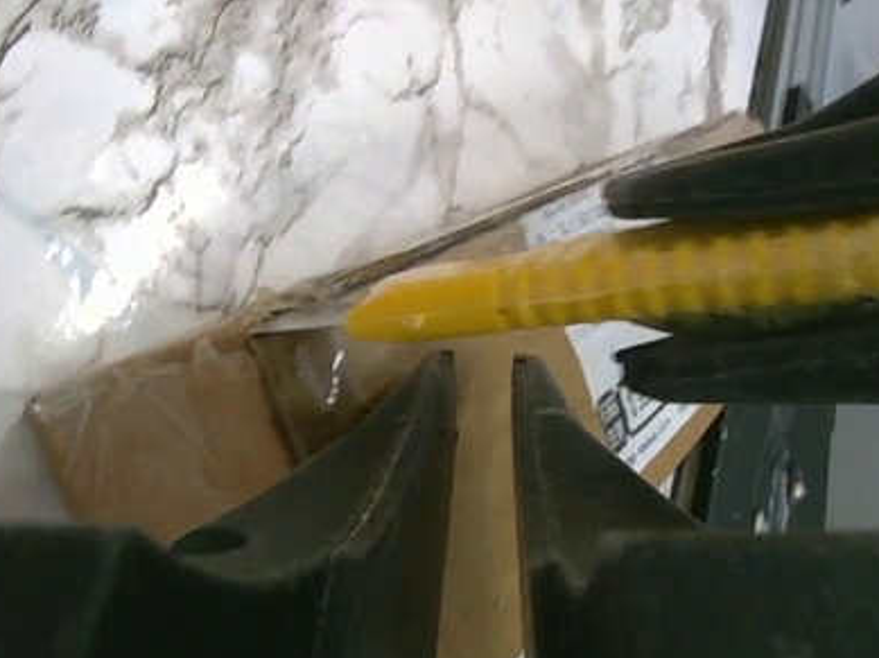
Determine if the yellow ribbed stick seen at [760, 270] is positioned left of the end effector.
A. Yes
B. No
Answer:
B.
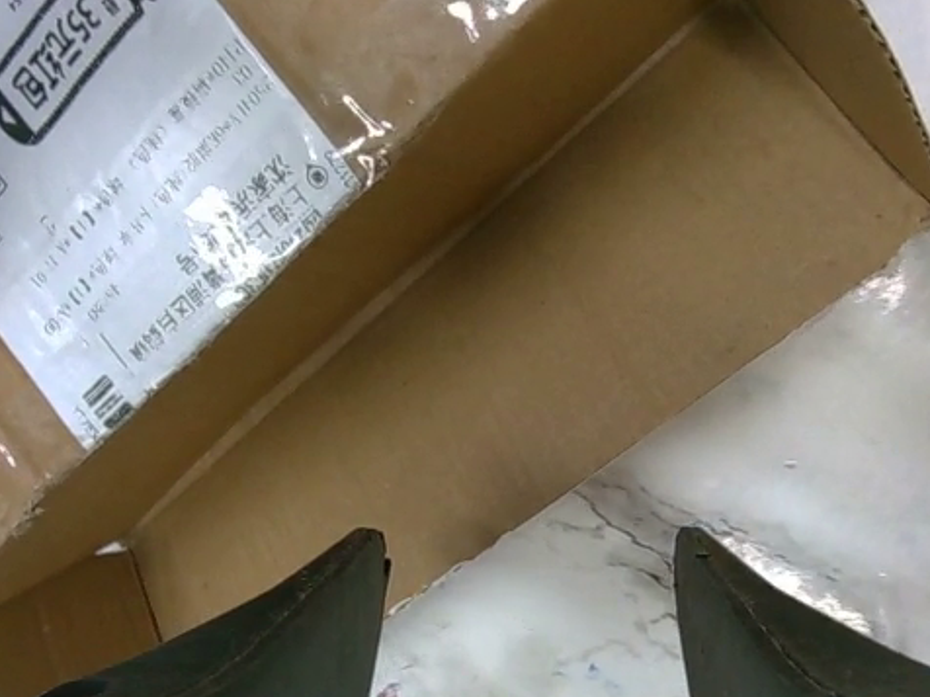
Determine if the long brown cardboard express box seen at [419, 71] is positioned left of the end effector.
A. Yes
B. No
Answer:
A.
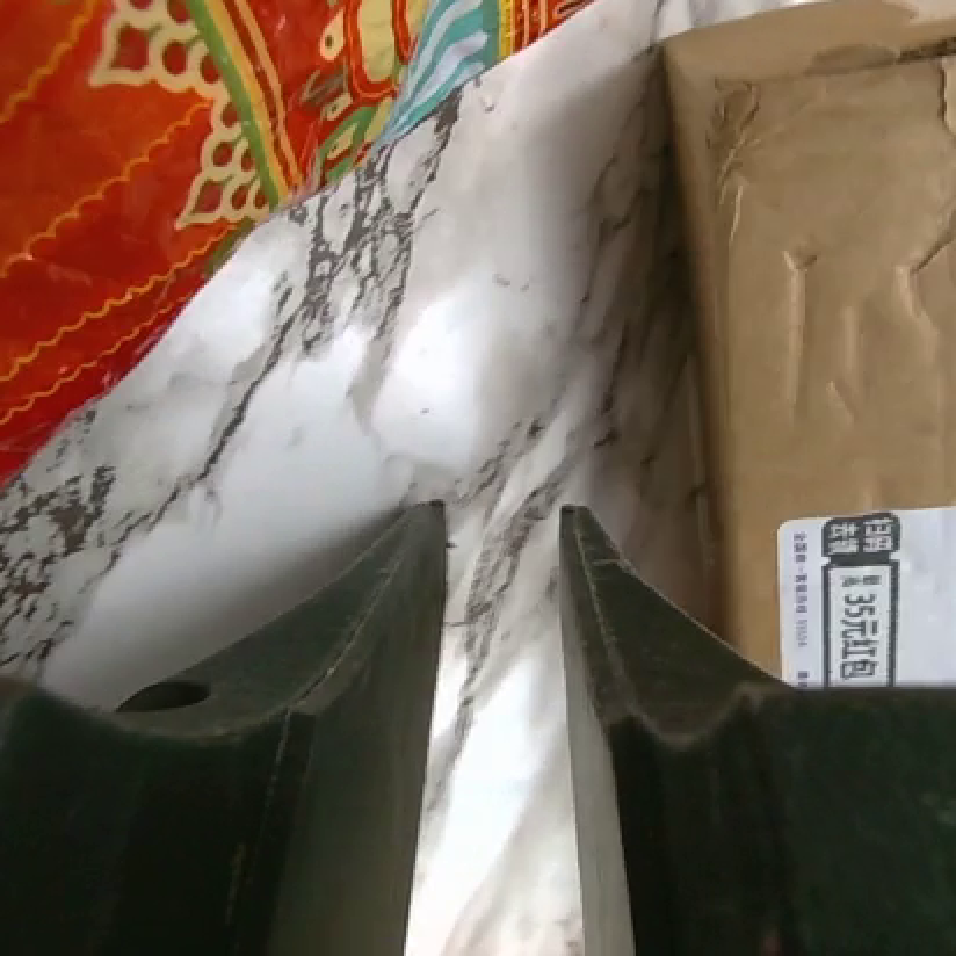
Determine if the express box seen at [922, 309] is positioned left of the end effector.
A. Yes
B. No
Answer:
B.
